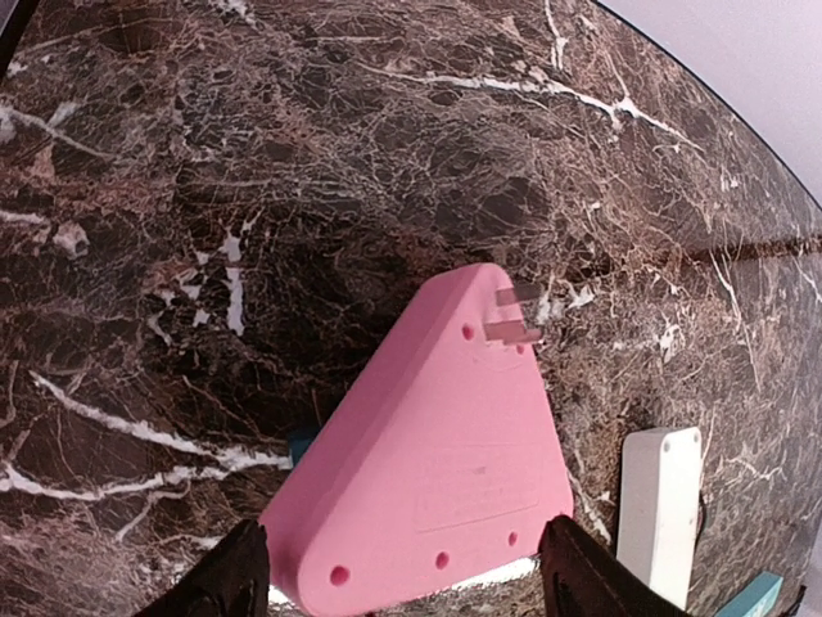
How far left or right of the fingertips is the pink board at x=432, y=481?
0.7 centimetres right.
Work out how far the pink board at x=432, y=481 is from the camera's viewpoint.
12.4 centimetres.
